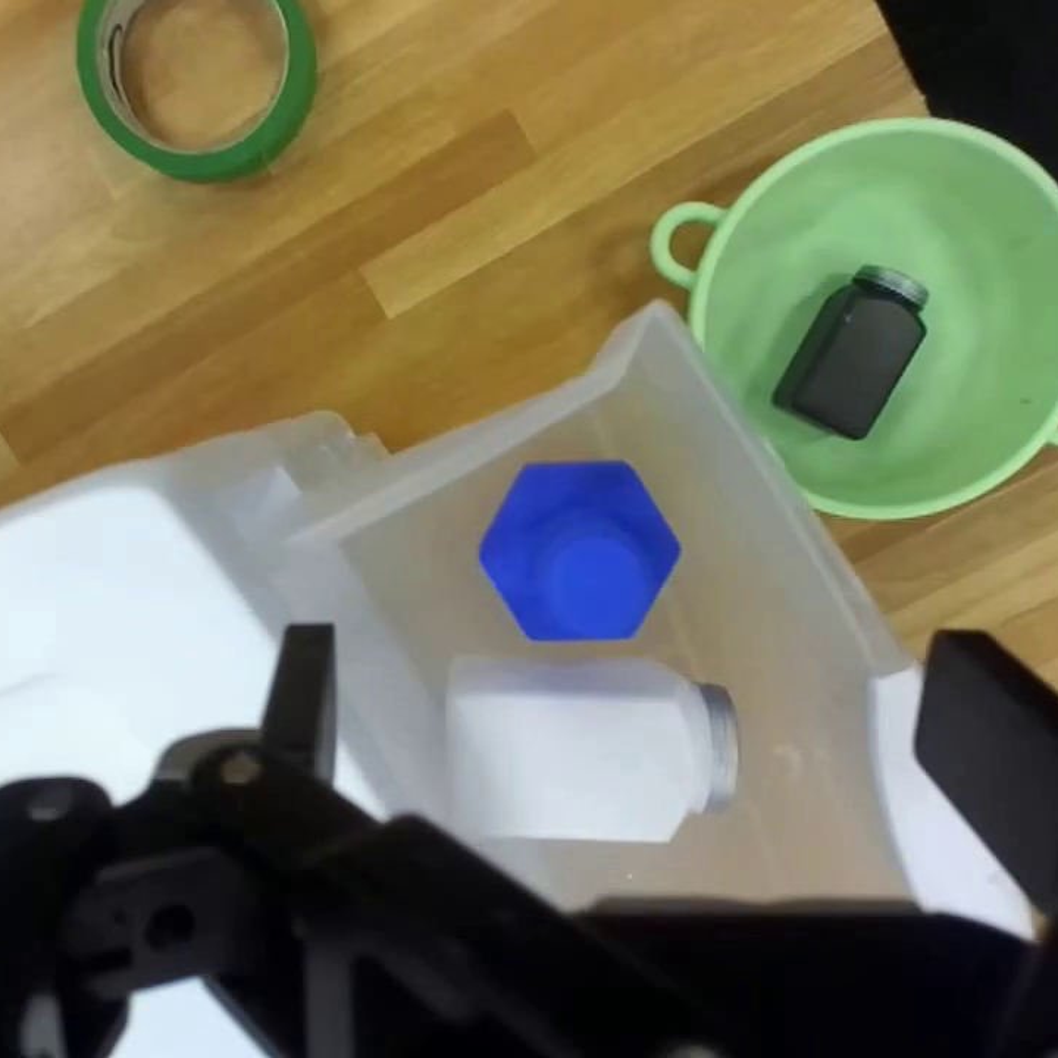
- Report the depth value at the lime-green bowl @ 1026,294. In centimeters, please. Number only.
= 45
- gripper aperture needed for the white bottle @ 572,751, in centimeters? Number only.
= 4
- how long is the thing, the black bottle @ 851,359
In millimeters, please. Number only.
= 71
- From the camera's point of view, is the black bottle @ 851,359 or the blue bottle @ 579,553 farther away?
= black bottle
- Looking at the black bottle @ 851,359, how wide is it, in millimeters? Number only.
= 43
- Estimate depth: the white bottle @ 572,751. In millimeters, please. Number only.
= 244
